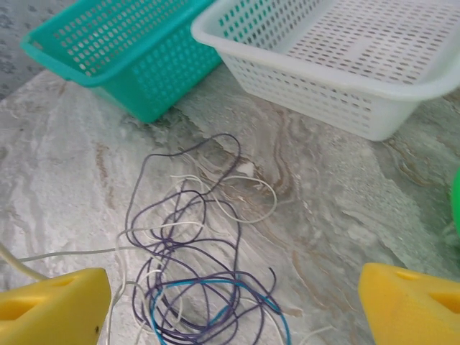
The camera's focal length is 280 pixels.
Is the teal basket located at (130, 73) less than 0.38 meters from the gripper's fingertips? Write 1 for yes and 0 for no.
1
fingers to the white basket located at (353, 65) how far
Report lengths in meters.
about 0.35 meters
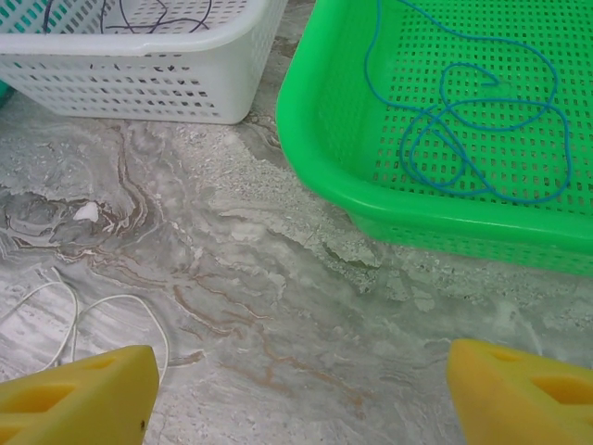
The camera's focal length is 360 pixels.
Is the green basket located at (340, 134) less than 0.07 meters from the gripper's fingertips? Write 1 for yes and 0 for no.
0
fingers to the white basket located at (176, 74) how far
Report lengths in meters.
about 0.22 meters
